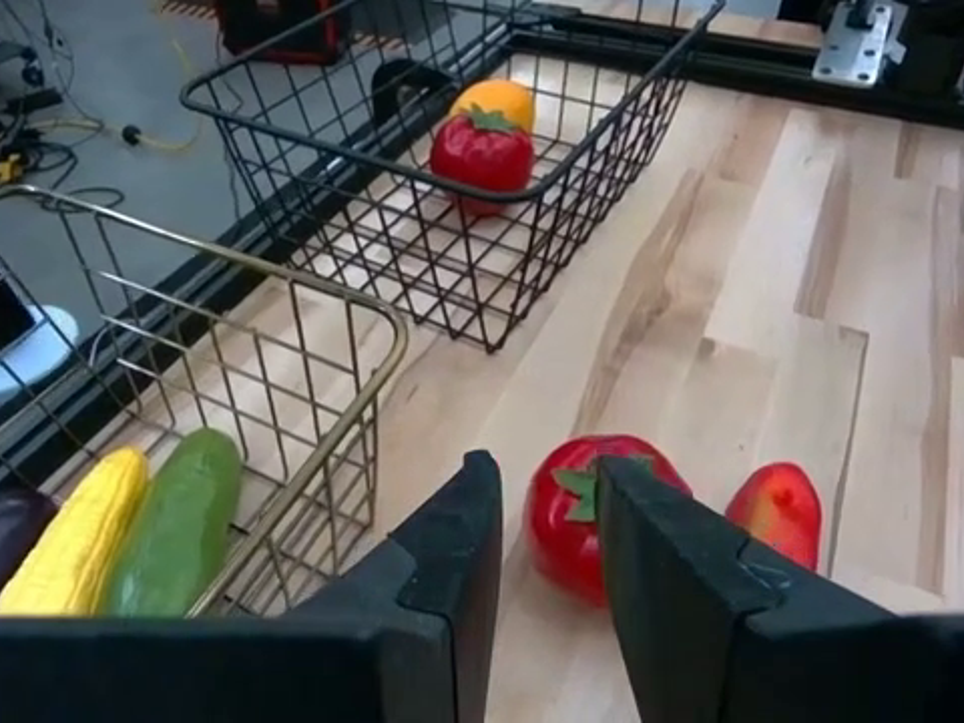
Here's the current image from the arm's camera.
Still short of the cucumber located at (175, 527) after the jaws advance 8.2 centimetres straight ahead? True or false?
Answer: true
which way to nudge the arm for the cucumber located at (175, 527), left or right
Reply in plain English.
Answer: The lateral correction needed for the cucumber located at (175, 527) is to the left.
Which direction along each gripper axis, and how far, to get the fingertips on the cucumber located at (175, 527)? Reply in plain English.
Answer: The hand-frame displacement from the fingertips to the cucumber located at (175, 527) is 13.7 centimetres left, 9.4 centimetres down and 12.6 centimetres forward.
